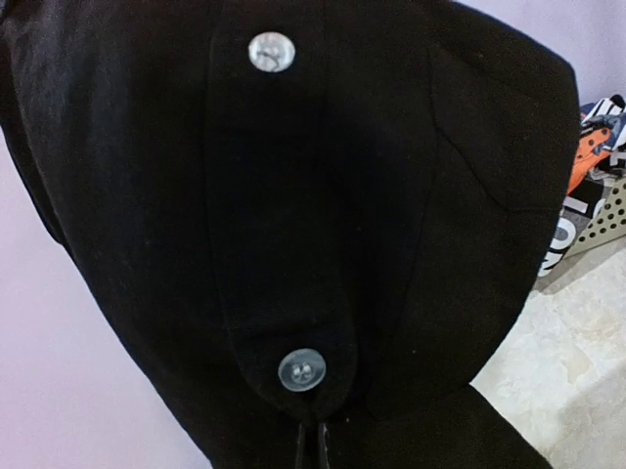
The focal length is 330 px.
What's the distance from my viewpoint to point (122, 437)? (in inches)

16.2 inches

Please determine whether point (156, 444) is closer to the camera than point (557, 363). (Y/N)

N

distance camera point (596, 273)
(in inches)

11.0 inches

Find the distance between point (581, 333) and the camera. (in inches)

9.7 inches

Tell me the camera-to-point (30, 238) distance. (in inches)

16.5 inches

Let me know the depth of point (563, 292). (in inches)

11.9 inches

